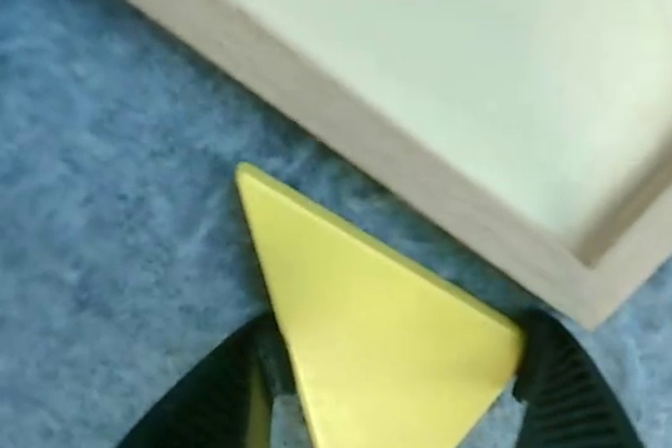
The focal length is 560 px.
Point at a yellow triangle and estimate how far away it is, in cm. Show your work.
Location: (402, 359)
Opposite edges: (289, 350), (470, 297)
Size in pixels = √((470 - 289)² + (350 - 297)²) = 189 px
Actual size ≈ 3.6 cm
Depth = focal length · actual size / size in pixels = 560 · 3.6 / 189 = 10.7 cm
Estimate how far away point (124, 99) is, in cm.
10.0
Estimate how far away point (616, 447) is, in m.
0.086
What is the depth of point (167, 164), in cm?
10.4
